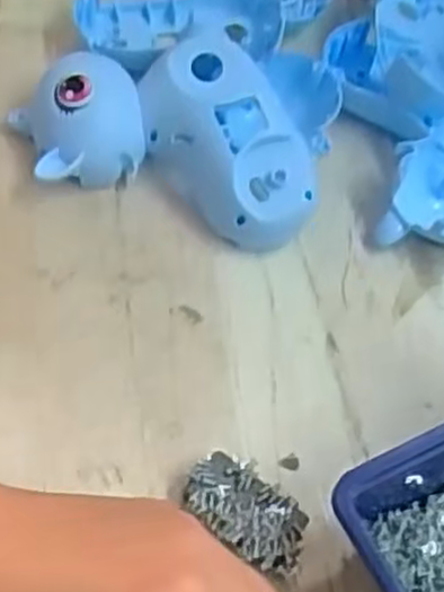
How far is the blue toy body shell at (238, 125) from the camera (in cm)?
42.8
